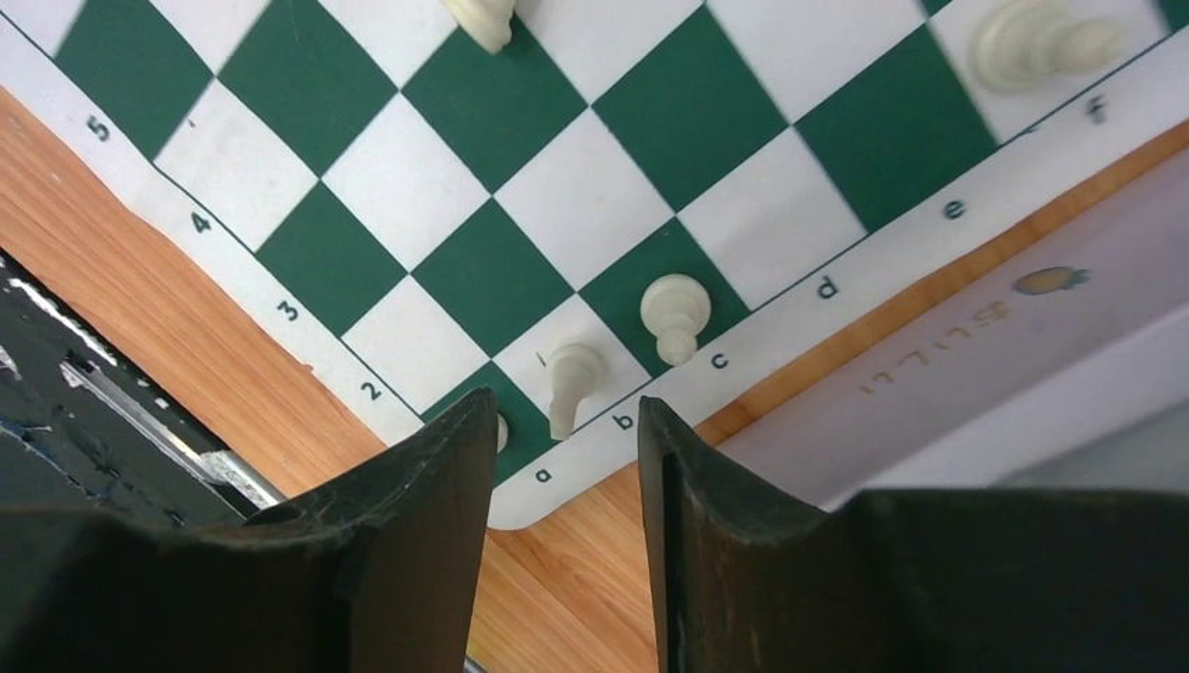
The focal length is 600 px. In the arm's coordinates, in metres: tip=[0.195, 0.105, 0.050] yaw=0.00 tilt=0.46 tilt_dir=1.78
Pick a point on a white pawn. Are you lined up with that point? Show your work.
White pawn: at (675, 304)
Going straight down, the gripper lands at: (584, 336)
Error right in the image ≈ 0.027 m
Error up in the image ≈ 0.014 m
Image right, in the arm's axes = (cos(yaw), sin(yaw)) = (cos(0.00), sin(0.00)) = (1.000, 0.000)
Image up, in the arm's axes = (-sin(yaw), cos(yaw)) = (0.000, 1.000)
Move = error right × image right + error up × image up = 0.027 × (1.000, 0.000) + 0.014 × (0.000, 1.000) = (0.027, 0.014) m
Target = tip + move = (0.195, 0.105) + (0.027, 0.014) = (0.222, 0.119) m
Length of the move = √(0.027² + 0.014²) = 0.030 m
Lined up (within 0.02 m)? 0.030 ≥ 0.02, so no
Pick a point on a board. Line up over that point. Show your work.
Board: at (435, 196)
Going straight down, the gripper lands at: (584, 336)
Error right in the image ≈ -0.043 m
Error up in the image ≈ 0.042 m
Image right, in the arm's axes = (cos(yaw), sin(yaw)) = (cos(0.00), sin(0.00)) = (1.000, 0.000)
Image up, in the arm's axes = (-sin(yaw), cos(yaw)) = (0.000, 1.000)
Move = error right × image right + error up × image up = -0.043 × (1.000, 0.000) + 0.042 × (0.000, 1.000) = (-0.043, 0.042) m
Target = tip + move = (0.195, 0.105) + (-0.043, 0.042) = (0.152, 0.147) m
Length of the move = √((-0.043)² + 0.042²) = 0.060 m
Lined up already (within 0.02 m)? 0.060 ≥ 0.02, so no
